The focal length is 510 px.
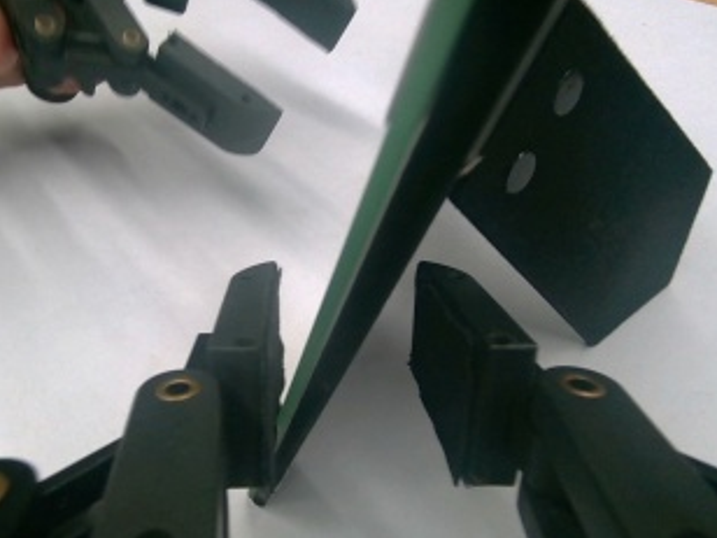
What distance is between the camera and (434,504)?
0.458ft

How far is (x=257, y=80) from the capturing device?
0.281 metres

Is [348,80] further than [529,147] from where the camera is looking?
Yes

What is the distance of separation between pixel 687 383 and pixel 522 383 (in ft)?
0.404

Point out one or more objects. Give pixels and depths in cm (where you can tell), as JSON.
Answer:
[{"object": "black bracket", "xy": [585, 187], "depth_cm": 14.4}, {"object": "thin panel", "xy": [394, 208]}]

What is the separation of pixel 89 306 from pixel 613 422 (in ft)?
0.562

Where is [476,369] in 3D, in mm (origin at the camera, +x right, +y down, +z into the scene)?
(17, 15, 78)

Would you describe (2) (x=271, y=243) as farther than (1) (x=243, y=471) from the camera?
Yes

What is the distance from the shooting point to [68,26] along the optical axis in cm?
14.1

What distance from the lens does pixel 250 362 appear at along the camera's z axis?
71 millimetres

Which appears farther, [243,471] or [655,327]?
[655,327]

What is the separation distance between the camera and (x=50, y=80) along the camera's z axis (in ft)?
0.513

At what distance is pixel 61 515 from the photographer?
5.7cm

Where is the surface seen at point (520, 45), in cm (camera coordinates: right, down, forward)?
(1.3, -1.8, 4.3)

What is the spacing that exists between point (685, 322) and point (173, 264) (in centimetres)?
18.5

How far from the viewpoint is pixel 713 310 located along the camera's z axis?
0.189 meters

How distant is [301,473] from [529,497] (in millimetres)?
83

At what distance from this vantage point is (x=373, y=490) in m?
0.141
